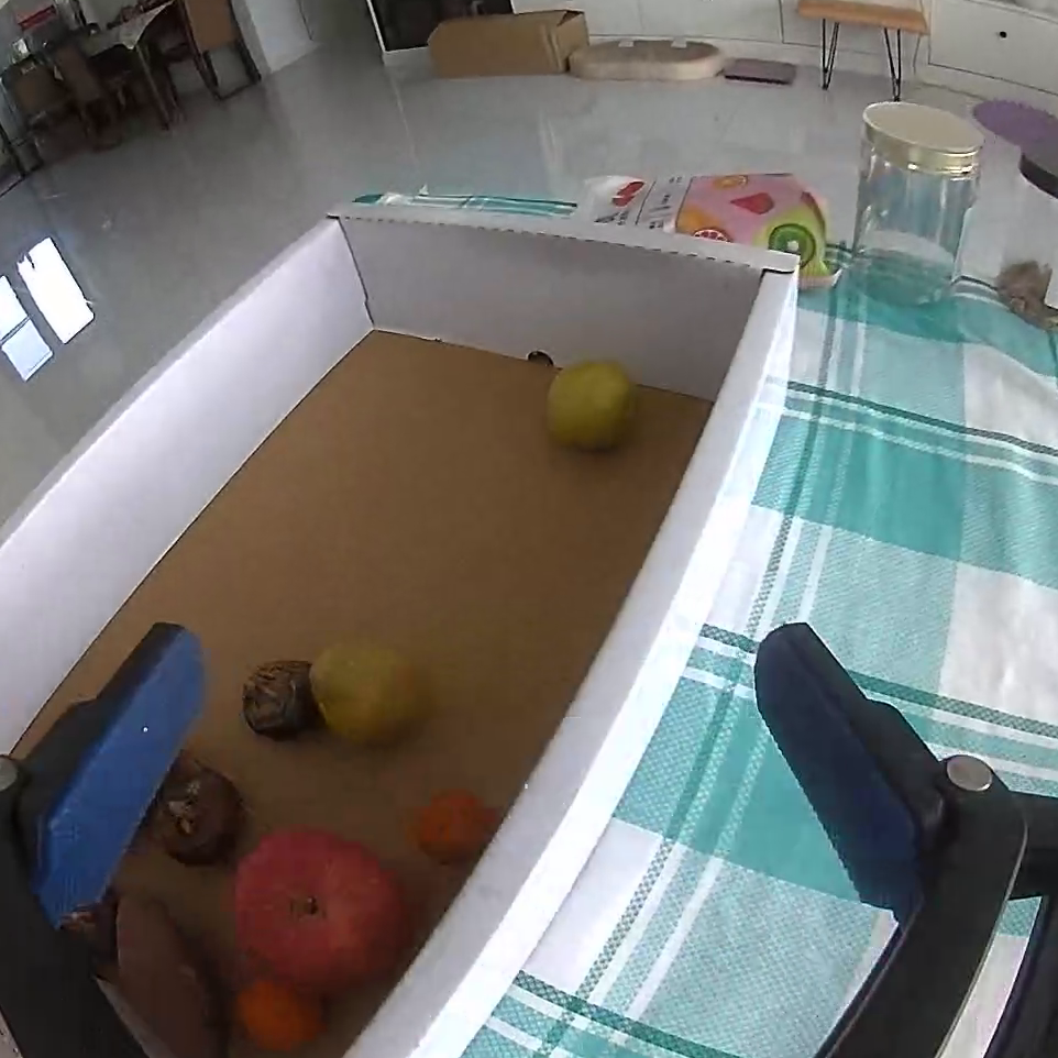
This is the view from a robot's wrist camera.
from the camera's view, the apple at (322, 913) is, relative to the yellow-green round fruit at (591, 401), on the left.
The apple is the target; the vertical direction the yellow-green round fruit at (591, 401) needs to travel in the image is down.
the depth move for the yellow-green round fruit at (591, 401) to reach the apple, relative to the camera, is closer
